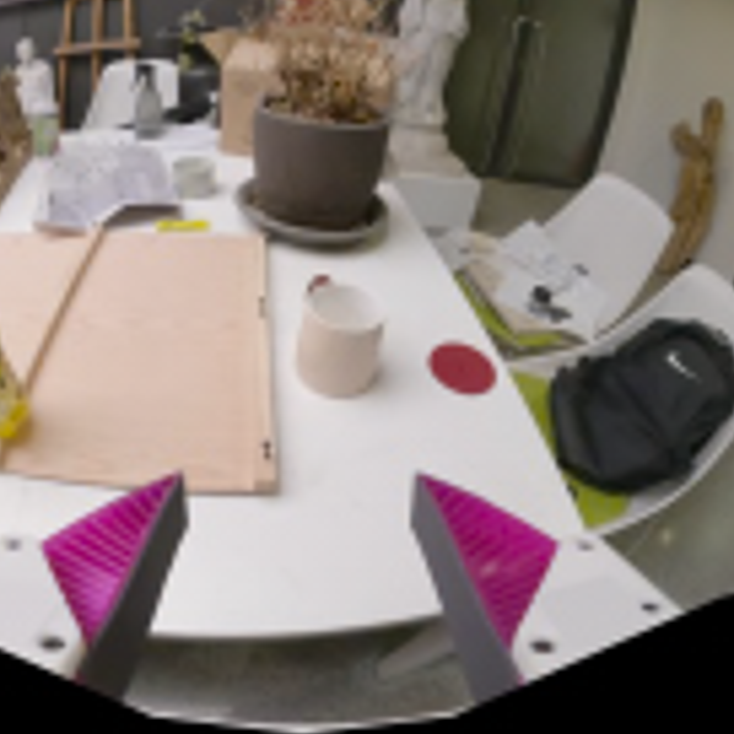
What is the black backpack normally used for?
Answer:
Carrying personal belongings
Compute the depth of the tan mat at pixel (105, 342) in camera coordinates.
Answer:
approximately 50 cm
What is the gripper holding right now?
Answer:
Nothing, it's empty
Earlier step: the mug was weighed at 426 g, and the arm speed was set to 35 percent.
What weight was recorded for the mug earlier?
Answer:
The mug was recorded at 426 g.
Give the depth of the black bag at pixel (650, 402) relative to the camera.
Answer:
approximately 83 cm
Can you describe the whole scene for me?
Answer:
A white table holds a pale wooden board, a light-coloured mug, a red disc and a dried plant in a dark pot. White chairs stand to the right, one with a black bag on it and another with papers. An open gripper with pink inner surfaces is at the front, and an easel and a pale statue are in the background.
